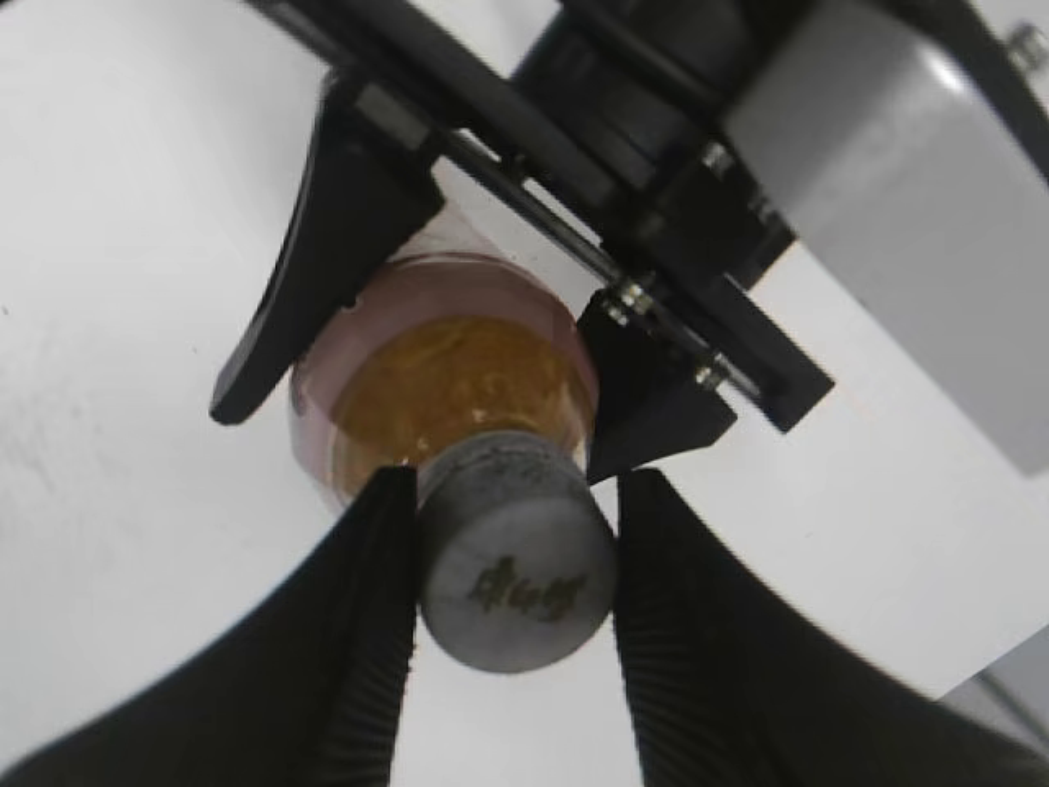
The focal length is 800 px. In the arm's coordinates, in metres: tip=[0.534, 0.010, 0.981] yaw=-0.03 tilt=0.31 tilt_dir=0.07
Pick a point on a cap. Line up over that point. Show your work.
Cap: pixel (513, 569)
Where the gripper would land: (521, 531)
Gap right in the picture ≈ -0.006 m
Gap up in the picture ≈ 0.005 m, after correcting for the viewing angle (in raw pixels, the point is below the landing spot)
Picture right, in the arm's axes = (cos(yaw), sin(yaw)) = (cos(-0.03), sin(-0.03)) = (1.000, -0.030)
Picture up, in the arm's axes = (-sin(yaw), cos(yaw)) = (0.030, 1.000)
Move = gap right × picture right + gap up × picture up = -0.006 × (1.000, -0.030) + 0.005 × (0.030, 1.000) = (-0.006, 0.005) m
New position = tip + move = (0.534, 0.010) + (-0.006, 0.005) = (0.528, 0.015) m
Distance to move = √((-0.006)² + 0.005²) = 0.008 m
Lined up to begin with (within 0.02 m)? 0.008 < 0.02, so yes
